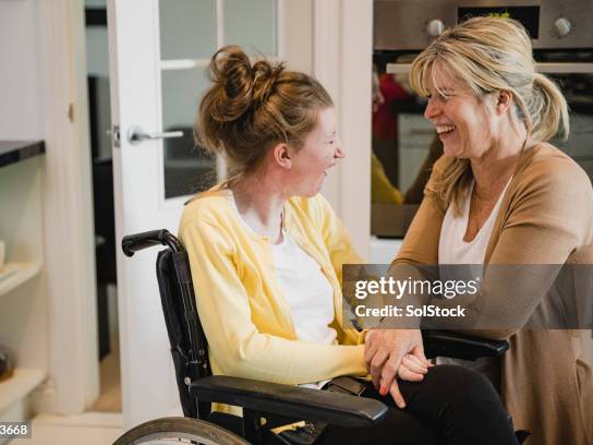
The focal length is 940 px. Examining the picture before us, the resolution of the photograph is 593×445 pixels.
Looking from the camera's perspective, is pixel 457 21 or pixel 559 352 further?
pixel 457 21

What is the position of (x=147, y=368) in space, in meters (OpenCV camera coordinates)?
(-0.34, 0.34, 2.17)

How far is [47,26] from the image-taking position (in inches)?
90.4

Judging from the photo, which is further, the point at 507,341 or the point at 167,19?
the point at 167,19

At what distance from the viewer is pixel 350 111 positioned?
2209 millimetres

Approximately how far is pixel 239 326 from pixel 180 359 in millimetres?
101

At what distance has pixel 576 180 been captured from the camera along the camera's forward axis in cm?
146

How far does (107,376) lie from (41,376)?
0.35 metres

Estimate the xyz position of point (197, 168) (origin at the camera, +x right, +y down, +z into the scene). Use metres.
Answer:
(-0.24, -0.13, 2.30)

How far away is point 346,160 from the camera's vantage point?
2.24m

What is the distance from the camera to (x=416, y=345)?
146 centimetres

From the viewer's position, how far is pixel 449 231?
5.45ft

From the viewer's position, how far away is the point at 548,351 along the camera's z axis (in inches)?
62.2

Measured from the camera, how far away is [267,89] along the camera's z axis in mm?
1415

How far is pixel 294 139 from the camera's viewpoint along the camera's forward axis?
1441 millimetres

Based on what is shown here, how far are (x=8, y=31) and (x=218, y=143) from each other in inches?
42.8

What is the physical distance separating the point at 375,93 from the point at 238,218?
2.76 feet

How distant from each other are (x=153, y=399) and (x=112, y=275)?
952mm

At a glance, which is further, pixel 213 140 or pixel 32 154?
pixel 32 154

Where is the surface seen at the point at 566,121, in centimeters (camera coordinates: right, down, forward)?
(44, -16, 153)

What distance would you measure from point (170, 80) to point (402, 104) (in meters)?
0.54
